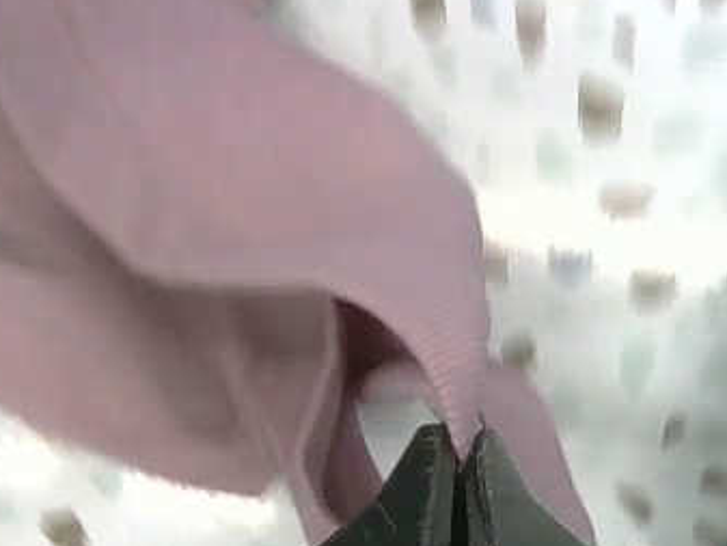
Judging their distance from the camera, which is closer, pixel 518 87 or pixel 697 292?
pixel 697 292

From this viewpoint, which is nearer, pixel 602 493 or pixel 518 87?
pixel 602 493

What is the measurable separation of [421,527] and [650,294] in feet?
0.78

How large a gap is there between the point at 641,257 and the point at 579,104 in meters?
0.06

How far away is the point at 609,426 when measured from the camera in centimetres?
30.7

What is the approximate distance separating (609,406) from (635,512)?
0.04 m

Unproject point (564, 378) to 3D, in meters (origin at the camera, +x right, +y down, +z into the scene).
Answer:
(0.076, 0.040, 0.312)

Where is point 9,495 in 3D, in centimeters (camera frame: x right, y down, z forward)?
(-13.8, 8.8, 34.4)

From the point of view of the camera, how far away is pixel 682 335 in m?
0.31

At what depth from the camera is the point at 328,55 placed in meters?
0.34

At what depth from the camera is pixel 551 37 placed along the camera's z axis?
32.7 cm

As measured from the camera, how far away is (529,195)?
322mm

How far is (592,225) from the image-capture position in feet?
1.04

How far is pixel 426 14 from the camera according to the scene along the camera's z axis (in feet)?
1.10

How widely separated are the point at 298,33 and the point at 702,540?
9.76 inches

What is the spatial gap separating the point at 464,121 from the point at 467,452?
0.22m

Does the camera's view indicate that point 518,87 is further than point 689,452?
Yes

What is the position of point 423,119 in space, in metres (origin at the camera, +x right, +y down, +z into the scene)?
(0.024, -0.058, 0.332)

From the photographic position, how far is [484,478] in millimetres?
112

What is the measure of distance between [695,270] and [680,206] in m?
0.03

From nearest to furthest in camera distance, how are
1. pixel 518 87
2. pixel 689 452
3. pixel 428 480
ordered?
pixel 428 480 < pixel 689 452 < pixel 518 87

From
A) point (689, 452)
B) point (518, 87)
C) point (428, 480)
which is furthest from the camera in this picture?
point (518, 87)

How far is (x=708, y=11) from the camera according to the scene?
31.7cm
